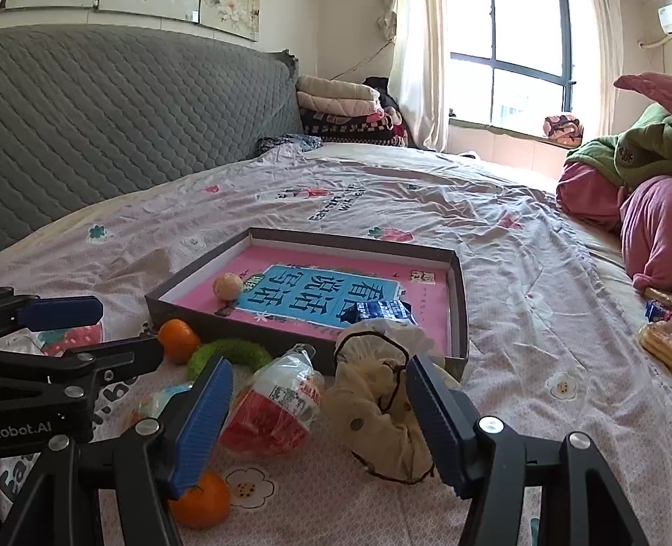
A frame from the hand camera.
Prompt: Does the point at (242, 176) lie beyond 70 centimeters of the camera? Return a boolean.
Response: True

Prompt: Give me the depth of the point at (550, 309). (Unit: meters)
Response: 0.345 meters

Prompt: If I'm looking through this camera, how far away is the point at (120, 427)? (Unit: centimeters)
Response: 18.5 centimeters

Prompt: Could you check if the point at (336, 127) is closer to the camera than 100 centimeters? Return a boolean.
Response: False

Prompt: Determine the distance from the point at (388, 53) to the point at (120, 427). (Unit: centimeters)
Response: 300.3 centimeters

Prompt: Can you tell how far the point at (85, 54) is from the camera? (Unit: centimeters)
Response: 53.7 centimeters

